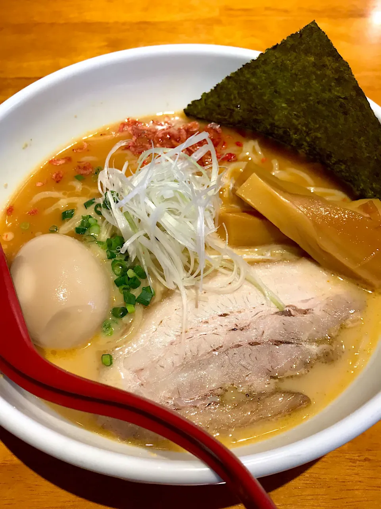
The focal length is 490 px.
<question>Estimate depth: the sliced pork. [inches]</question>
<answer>8.5 inches</answer>
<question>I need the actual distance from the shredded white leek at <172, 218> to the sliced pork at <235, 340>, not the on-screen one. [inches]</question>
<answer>2.5 inches</answer>
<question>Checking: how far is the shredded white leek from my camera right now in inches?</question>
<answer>8.9 inches</answer>
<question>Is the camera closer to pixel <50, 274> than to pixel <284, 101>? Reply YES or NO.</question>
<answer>YES</answer>
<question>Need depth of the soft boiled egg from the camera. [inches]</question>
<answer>8.1 inches</answer>
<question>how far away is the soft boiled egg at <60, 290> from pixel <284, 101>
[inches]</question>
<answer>6.0 inches</answer>
